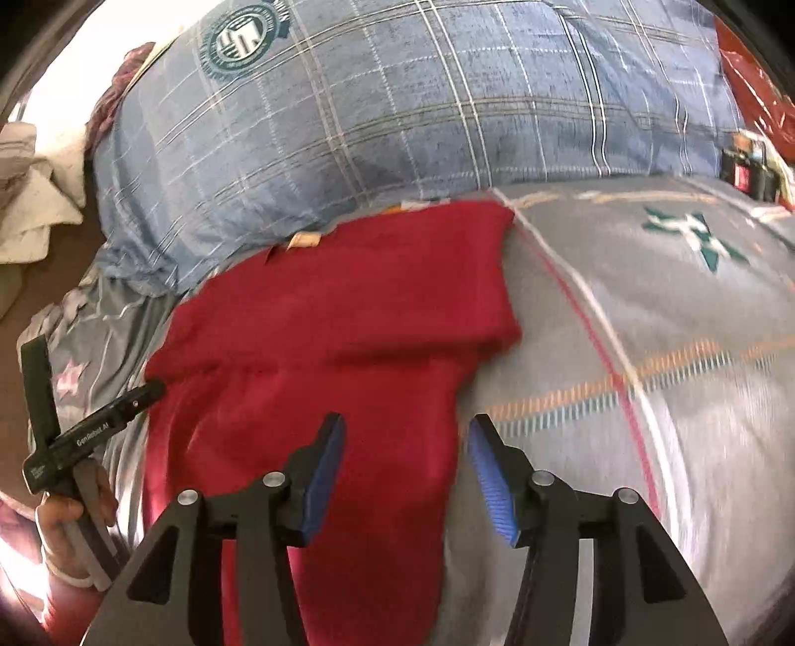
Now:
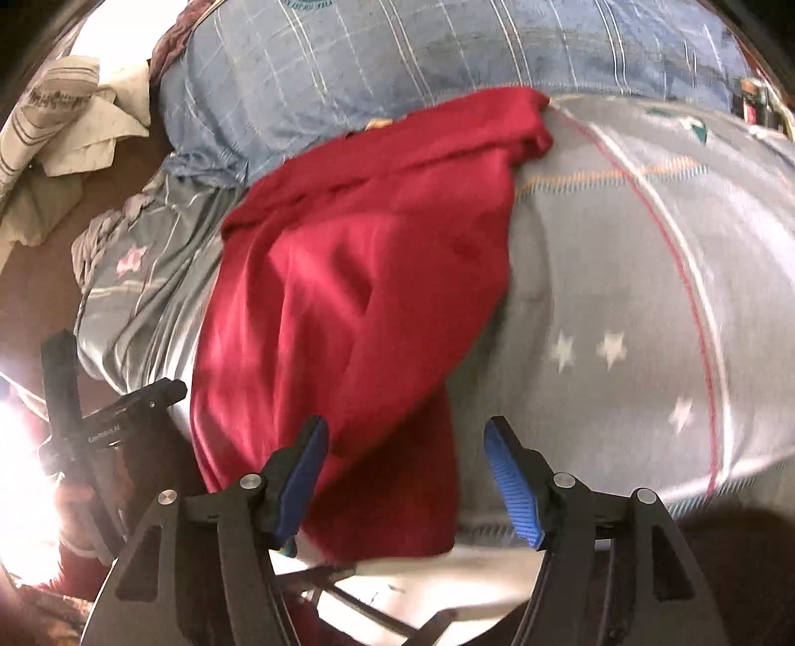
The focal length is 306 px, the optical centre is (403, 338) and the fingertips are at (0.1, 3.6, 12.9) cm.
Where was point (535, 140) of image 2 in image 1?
[498, 342]
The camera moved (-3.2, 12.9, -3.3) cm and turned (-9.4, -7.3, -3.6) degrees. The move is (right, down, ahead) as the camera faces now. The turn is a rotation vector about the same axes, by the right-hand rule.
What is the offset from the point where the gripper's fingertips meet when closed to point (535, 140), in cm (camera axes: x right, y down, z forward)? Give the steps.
Match in image 1: (498, 342)
Lens distortion: too large to triangulate
Estimated depth ≈ 18.0 cm
Right of the camera ≈ 10.0 cm
Down from the camera ≈ -15.0 cm
From the fingertips = (right, down, depth) − fingertips = (10.0, -15.0, 18.0) − (0.1, 3.6, 12.9) = (9.9, -18.6, 5.1) cm
Is that point where the fingertips would close? no
